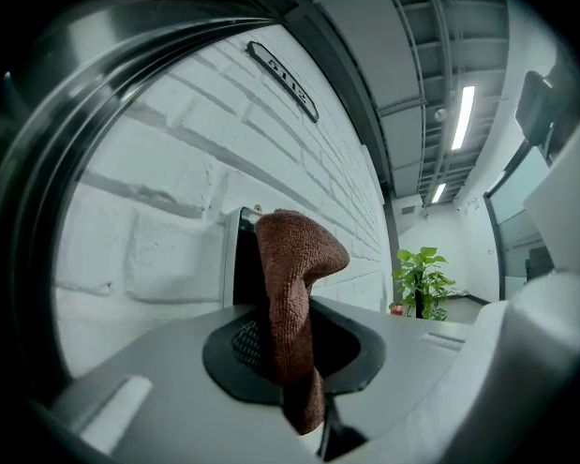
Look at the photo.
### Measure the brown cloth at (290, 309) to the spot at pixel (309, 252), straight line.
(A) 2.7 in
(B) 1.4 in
B

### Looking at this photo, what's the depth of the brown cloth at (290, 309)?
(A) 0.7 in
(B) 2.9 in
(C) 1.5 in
B

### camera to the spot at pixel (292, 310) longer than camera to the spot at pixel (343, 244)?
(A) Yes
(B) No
B

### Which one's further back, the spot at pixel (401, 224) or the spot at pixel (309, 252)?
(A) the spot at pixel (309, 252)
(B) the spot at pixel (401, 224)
B

